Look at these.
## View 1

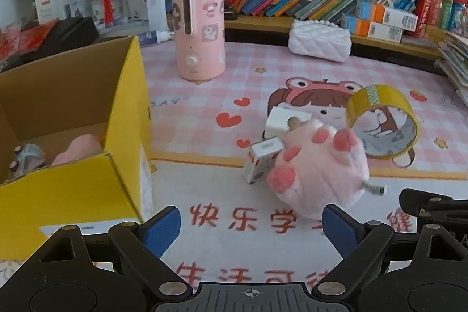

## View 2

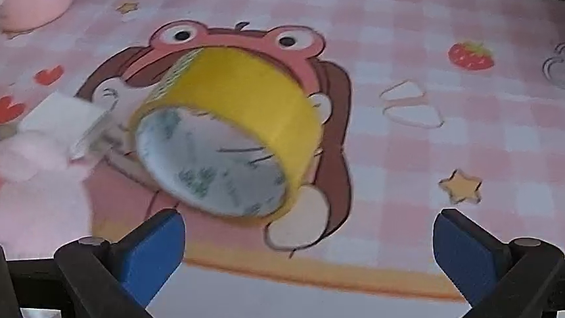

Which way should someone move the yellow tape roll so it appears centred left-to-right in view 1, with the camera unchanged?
left
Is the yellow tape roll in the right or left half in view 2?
left
